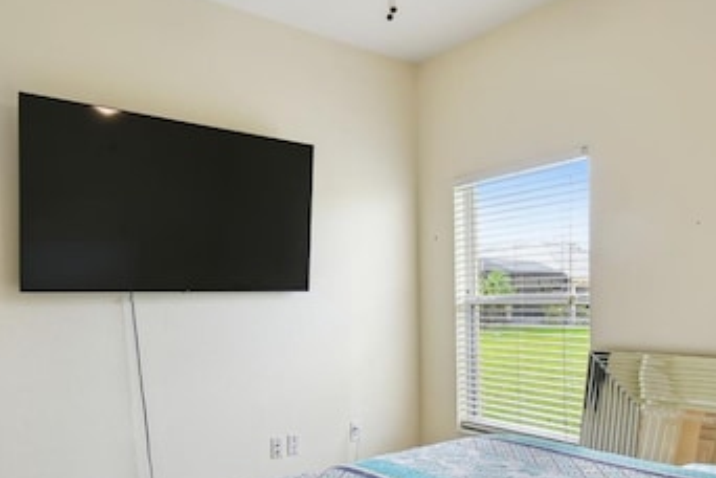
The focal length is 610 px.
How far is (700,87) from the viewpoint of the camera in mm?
2588

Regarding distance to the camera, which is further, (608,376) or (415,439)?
(415,439)

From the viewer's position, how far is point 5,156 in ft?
8.33

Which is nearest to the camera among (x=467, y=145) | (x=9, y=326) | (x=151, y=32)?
(x=9, y=326)

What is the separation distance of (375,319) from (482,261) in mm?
712

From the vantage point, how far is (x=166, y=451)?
2771 millimetres

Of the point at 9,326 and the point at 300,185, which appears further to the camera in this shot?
the point at 300,185

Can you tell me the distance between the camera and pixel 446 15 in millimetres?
3324

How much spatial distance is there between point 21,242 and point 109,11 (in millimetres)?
1147

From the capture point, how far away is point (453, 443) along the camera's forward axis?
2048 mm

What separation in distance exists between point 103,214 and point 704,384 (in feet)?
8.42

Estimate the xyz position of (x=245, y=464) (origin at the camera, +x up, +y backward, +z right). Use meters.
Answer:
(-1.16, -2.99, -0.57)

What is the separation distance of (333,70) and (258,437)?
2.08 m

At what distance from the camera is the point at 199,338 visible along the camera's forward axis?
2.93m

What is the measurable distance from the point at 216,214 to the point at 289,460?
1350 mm

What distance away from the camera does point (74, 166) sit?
2.56m

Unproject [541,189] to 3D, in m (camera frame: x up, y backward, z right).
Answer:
(0.24, -3.19, 0.95)

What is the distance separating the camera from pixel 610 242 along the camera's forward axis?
284cm

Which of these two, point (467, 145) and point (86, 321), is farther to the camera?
point (467, 145)

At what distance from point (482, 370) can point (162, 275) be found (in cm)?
185

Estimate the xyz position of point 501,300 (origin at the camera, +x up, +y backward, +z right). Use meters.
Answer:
(-0.35, -3.34, 0.79)

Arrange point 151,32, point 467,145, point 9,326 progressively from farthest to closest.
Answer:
point 467,145 → point 151,32 → point 9,326

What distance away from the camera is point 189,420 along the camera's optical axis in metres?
2.85
